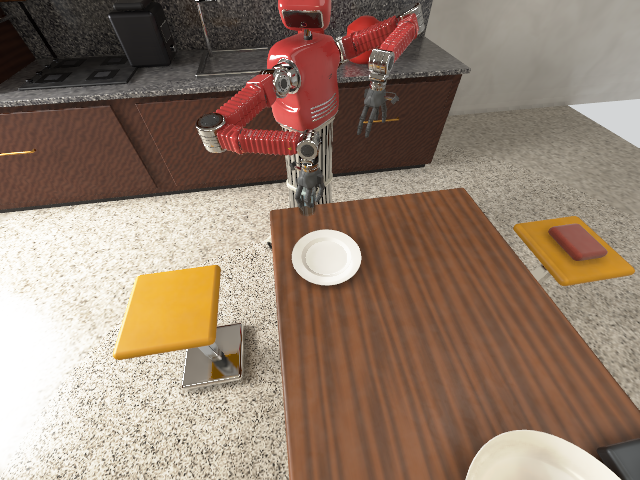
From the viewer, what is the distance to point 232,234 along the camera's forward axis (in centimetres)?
228.2

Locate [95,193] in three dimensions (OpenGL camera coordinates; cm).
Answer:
(-195.7, 40.5, -241.2)

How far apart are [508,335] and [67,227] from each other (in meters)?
3.135

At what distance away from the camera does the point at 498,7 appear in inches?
109.22

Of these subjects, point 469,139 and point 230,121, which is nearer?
point 230,121

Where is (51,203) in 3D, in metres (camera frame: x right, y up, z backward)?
(-2.366, 0.322, -2.439)

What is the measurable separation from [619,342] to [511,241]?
2.832 feet

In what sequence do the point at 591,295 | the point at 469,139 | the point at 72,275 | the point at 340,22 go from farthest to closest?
the point at 469,139
the point at 340,22
the point at 72,275
the point at 591,295

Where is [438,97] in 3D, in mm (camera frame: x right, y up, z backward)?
(975, 1173, -2277)

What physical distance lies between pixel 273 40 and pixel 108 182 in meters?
1.897

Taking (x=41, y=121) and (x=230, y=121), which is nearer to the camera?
(x=230, y=121)

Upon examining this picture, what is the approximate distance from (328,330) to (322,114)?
974 mm

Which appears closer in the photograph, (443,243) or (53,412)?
(443,243)

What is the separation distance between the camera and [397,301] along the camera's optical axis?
1.003 meters

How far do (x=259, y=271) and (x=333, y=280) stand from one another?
3.685 ft

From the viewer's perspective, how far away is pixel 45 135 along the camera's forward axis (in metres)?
1.995

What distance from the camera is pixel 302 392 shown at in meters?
0.814

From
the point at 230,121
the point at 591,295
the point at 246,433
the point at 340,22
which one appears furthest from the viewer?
the point at 340,22

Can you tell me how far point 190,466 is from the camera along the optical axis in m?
1.326

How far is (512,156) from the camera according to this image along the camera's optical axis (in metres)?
2.992

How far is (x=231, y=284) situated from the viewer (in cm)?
197.5

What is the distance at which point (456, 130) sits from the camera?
3.352 metres

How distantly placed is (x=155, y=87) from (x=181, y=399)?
200.2 cm
